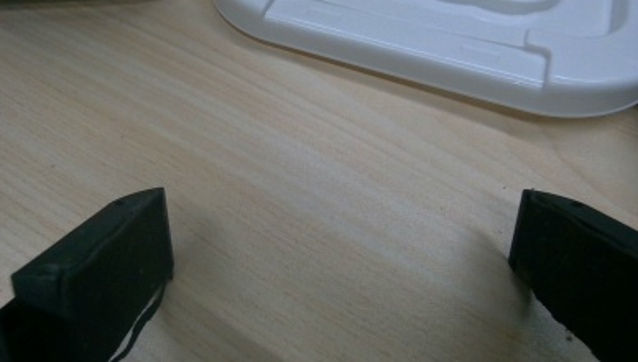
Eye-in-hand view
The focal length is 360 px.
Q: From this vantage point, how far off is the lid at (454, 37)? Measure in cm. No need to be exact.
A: 12 cm
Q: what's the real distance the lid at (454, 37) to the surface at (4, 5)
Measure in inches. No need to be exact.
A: 7 in
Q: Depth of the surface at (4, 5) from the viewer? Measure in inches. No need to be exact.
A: 6 in
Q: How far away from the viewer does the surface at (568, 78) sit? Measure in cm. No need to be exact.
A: 11 cm
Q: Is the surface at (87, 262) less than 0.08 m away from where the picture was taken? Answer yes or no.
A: Yes
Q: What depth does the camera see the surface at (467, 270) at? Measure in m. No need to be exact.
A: 0.10 m
